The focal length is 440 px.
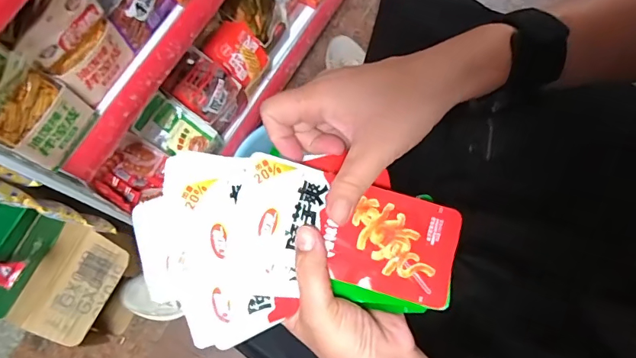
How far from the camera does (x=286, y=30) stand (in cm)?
93.3

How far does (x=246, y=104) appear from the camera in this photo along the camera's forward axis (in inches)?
35.54

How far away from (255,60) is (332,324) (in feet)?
2.280

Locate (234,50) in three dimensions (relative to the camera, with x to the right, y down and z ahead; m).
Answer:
(-0.160, -0.245, 0.841)

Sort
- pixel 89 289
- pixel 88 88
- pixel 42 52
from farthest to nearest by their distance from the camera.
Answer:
pixel 89 289 → pixel 88 88 → pixel 42 52

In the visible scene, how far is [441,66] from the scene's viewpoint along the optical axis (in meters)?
0.276

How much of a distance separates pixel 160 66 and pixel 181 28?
0.216 ft

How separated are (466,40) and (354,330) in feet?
0.653

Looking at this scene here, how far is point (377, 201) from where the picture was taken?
30.4 centimetres

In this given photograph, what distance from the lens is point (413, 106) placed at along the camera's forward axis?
0.277 meters

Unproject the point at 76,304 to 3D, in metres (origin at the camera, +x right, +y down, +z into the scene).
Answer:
(-0.417, 0.218, 0.751)

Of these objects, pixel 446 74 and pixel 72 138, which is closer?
pixel 446 74

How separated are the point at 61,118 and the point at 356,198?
436 mm

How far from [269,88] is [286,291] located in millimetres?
707

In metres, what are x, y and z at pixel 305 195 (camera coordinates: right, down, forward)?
(-0.008, 0.011, 0.296)

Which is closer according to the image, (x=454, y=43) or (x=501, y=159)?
(x=454, y=43)

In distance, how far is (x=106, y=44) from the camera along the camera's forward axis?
549mm

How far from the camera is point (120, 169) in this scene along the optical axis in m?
0.853

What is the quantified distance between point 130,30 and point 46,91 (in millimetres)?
140

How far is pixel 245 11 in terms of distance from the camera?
837 millimetres

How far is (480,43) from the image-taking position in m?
0.277

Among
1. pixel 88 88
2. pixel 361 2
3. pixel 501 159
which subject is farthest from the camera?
pixel 361 2

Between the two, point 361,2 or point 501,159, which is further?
point 361,2
